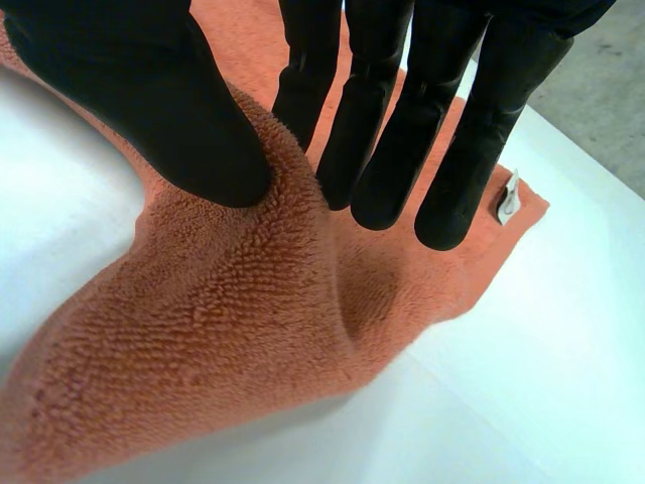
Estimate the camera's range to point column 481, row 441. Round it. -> About 17 cm
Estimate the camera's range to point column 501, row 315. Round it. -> About 23 cm
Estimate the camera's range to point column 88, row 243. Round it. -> About 15 cm
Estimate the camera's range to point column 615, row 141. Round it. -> About 56 cm
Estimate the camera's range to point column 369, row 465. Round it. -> About 15 cm
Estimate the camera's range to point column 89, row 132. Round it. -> About 18 cm
